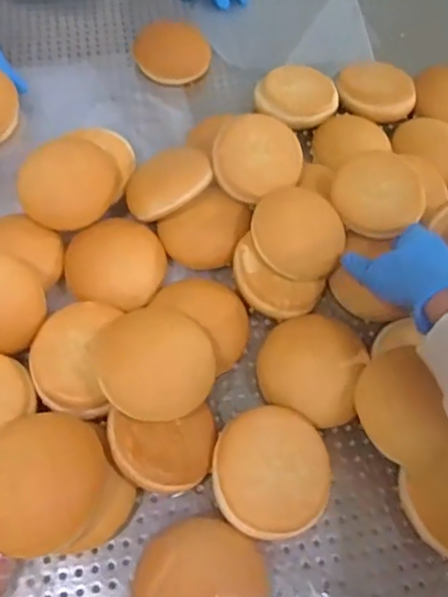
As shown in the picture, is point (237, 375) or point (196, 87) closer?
point (237, 375)

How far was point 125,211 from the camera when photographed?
645mm

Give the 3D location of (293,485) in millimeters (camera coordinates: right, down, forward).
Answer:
(58, 150, 548)

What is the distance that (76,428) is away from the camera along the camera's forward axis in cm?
50.4

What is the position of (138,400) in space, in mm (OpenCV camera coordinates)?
(-71, 79, 525)

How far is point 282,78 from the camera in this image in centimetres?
72.1

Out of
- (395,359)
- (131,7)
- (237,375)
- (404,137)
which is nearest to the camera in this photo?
(395,359)

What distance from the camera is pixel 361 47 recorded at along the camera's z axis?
0.785 meters

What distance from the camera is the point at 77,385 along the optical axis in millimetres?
558

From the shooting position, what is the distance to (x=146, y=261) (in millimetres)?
615

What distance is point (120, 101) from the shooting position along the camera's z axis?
2.427 ft

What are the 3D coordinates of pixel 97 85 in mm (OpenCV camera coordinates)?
(-165, -280, 753)

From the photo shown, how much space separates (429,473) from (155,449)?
23.0cm

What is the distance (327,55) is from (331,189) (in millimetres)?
263

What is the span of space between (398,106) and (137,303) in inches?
16.34

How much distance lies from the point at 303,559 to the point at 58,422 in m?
0.235

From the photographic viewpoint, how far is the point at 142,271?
0.609m

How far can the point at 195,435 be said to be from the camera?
0.548 m

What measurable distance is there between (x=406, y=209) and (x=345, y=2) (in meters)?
0.392

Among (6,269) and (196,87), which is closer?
(6,269)

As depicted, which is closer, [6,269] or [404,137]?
[6,269]

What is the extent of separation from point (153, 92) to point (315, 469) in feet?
1.578

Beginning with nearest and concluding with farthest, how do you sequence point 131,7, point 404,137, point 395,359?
point 395,359 → point 404,137 → point 131,7
